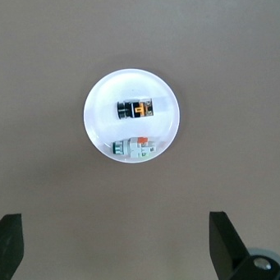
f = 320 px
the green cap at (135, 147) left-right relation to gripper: right
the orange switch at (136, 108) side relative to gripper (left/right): right
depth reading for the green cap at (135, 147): 60.3 centimetres
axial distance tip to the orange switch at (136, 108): 43.0 centimetres
